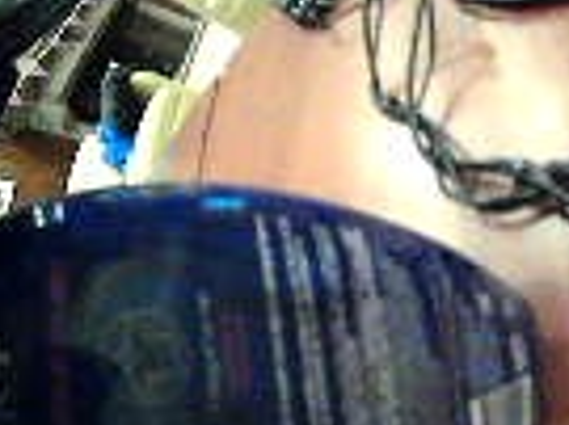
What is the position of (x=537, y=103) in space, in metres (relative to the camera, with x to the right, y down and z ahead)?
(0.114, -0.055, 0.126)

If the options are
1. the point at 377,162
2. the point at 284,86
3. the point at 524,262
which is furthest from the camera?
the point at 284,86

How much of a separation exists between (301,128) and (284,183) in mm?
56

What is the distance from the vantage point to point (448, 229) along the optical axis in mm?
160

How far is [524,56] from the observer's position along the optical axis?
0.135 meters

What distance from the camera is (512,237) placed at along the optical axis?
0.418 ft

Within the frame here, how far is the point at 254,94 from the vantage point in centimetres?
47.0

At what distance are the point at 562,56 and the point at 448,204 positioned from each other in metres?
0.097

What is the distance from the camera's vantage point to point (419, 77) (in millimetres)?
202

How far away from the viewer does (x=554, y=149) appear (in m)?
0.116

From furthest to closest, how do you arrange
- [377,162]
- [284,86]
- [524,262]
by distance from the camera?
[284,86]
[377,162]
[524,262]

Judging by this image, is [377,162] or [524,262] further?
[377,162]

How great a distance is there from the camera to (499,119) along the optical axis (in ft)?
0.470

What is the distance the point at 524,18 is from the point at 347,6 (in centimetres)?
22.1

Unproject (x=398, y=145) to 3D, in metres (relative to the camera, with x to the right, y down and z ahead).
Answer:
(0.070, -0.043, 0.206)

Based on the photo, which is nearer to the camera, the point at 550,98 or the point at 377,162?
the point at 550,98

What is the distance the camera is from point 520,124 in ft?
0.434

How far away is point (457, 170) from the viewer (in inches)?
5.81

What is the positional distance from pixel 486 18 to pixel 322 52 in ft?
0.651

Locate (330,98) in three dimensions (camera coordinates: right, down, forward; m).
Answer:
(0.038, -0.101, 0.296)

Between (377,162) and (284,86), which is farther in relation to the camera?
(284,86)

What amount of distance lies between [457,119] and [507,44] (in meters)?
0.054

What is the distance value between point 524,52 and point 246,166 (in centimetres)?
34.0
